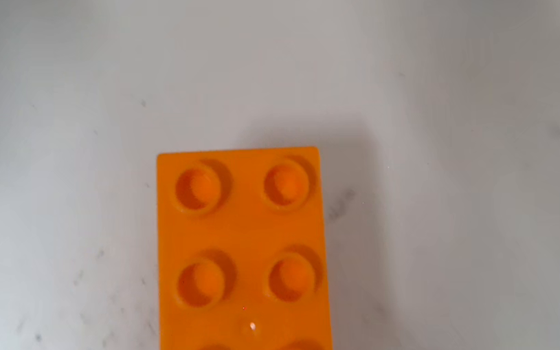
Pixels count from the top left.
### how far is the spot at pixel (182,136) from the spot at pixel (319,108) in real life
1.7 inches

### Say the depth of the spot at pixel (182,136).
5.3 inches

### Does the spot at pixel (56,11) fall at a range of less than 4 inches from the camera? Answer yes or no.
No

### How far away does the spot at pixel (319,108) sit from the point where this was shot?
5.6 inches

### For this image, is the spot at pixel (519,154) less than 8.3 inches away from the camera? Answer yes or no.
Yes

### What's the range from the camera to the spot at pixel (409,255)?
5.4 inches

